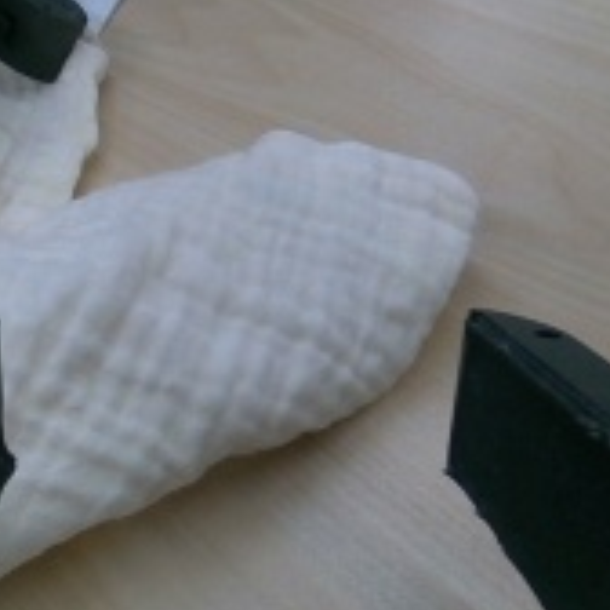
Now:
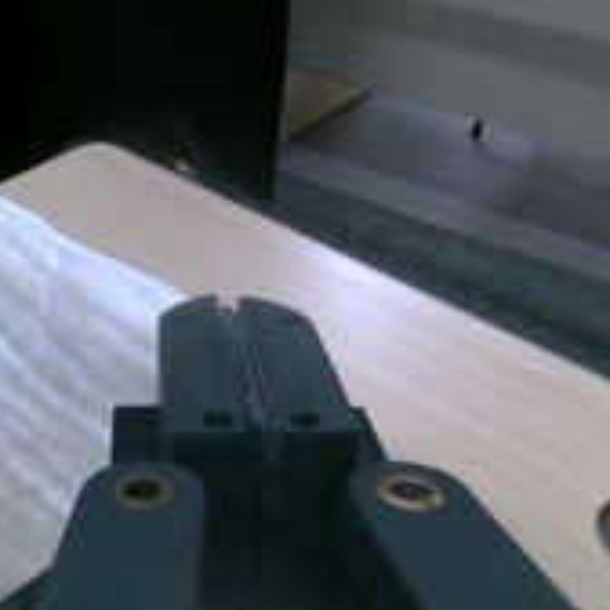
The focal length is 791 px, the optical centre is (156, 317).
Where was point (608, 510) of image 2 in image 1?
out of view
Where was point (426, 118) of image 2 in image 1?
out of view
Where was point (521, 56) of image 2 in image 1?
out of view
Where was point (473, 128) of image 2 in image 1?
out of view
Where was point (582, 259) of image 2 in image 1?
out of view
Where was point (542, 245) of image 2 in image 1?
out of view
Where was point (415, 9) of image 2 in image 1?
out of view
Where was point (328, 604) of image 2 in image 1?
on the gripper
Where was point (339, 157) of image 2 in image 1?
out of view
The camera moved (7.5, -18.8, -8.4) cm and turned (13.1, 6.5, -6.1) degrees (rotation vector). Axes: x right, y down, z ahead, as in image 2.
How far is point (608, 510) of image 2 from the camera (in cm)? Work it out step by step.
In image 1: out of view, so can't triangulate
Estimated depth ≈ 37.9 cm
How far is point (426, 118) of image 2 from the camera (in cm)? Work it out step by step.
In image 1: out of view, so can't triangulate
Estimated depth ≈ 209.3 cm
